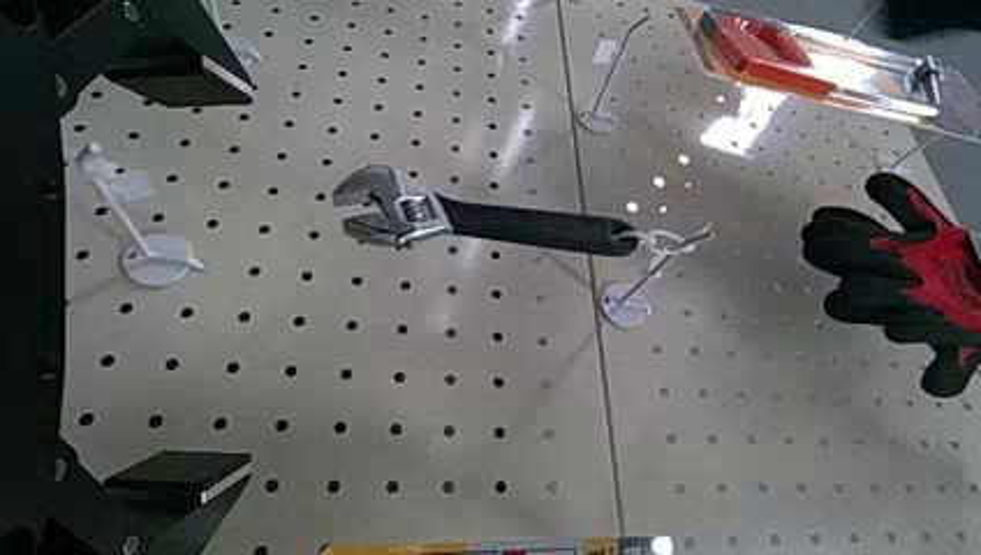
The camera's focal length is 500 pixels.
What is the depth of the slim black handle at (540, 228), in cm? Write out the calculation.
True size ≈ 9.7 cm
Opposite edges: (447, 217), (638, 240)
Size in pixels = √((638 − 447)² + (240 − 217)²) = 192 px
Distance = focal length × true size / size in pixels = 500 × 9.7 / 192 = 25.3 cm
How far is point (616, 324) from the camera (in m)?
0.331
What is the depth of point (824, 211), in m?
0.335
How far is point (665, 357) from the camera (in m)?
0.331
